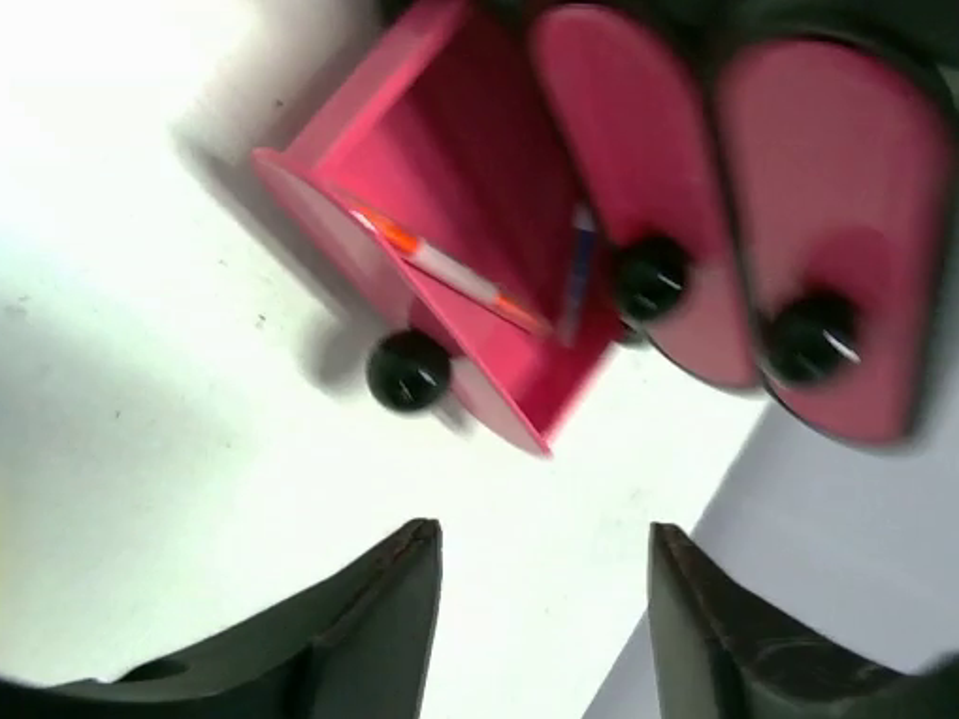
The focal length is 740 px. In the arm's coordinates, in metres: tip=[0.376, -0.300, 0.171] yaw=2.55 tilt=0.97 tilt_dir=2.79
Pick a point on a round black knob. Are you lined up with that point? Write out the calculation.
Round black knob: at (809, 335)
Spot straight below the gripper: (136, 324)
Error right in the picture ≈ 0.111 m
Error up in the picture ≈ -0.002 m
Picture right, in the arm's axes = (cos(yaw), sin(yaw)) = (cos(2.55), sin(2.55)) = (-0.830, 0.558)
Picture up, in the arm's axes = (-sin(yaw), cos(yaw)) = (-0.558, -0.830)
Move = error right × picture right + error up × picture up = 0.111 × (-0.830, 0.558) + (-0.002) × (-0.558, -0.830) = (-0.091, 0.064) m
New position = tip + move = (0.376, -0.300) + (-0.091, 0.064) = (0.285, -0.236) m
Length of the move = √((-0.091)² + 0.064²) = 0.111 m
Lined up (within 0.02 m)? 0.111 ≥ 0.02, so no
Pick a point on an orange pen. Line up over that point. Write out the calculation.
Orange pen: at (443, 271)
Spot straight below the gripper: (136, 324)
Error right in the picture ≈ 0.106 m
Error up in the picture ≈ -0.019 m (measured parallel to the ground, though from here the point appears above the landing spot)
Picture right, in the arm's axes = (cos(yaw), sin(yaw)) = (cos(2.55), sin(2.55)) = (-0.830, 0.558)
Picture up, in the arm's axes = (-sin(yaw), cos(yaw)) = (-0.558, -0.830)
Move = error right × picture right + error up × picture up = 0.106 × (-0.830, 0.558) + (-0.019) × (-0.558, -0.830) = (-0.077, 0.075) m
New position = tip + move = (0.376, -0.300) + (-0.077, 0.075) = (0.299, -0.225) m
Length of the move = √((-0.077)² + 0.075²) = 0.107 m
Lined up already (within 0.02 m)? 0.107 ≥ 0.02, so no
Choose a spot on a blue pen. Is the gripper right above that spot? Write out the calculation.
Blue pen: at (581, 271)
Spot straight below the gripper: (136, 324)
Error right in the picture ≈ 0.180 m
Error up in the picture ≈ -0.045 m (measured parallel to the ground, though from here the point appears above the landing spot)
Picture right, in the arm's axes = (cos(yaw), sin(yaw)) = (cos(2.55), sin(2.55)) = (-0.830, 0.558)
Picture up, in the arm's axes = (-sin(yaw), cos(yaw)) = (-0.558, -0.830)
Move = error right × picture right + error up × picture up = 0.180 × (-0.830, 0.558) + (-0.045) × (-0.558, -0.830) = (-0.124, 0.138) m
New position = tip + move = (0.376, -0.300) + (-0.124, 0.138) = (0.252, -0.162) m
Length of the move = √((-0.124)² + 0.138²) = 0.186 m
Lined up (within 0.02 m)? 0.186 ≥ 0.02, so no
